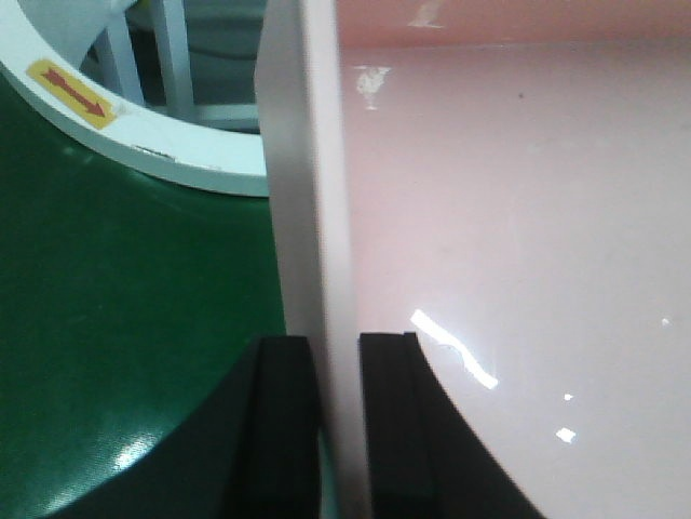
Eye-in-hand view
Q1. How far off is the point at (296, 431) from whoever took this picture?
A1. approximately 84 millimetres

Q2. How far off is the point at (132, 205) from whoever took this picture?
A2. approximately 441 millimetres

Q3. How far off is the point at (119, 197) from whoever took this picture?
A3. approximately 443 millimetres

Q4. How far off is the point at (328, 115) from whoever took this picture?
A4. approximately 104 millimetres

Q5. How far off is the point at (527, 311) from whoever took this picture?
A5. approximately 202 millimetres

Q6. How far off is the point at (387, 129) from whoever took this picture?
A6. approximately 201 millimetres

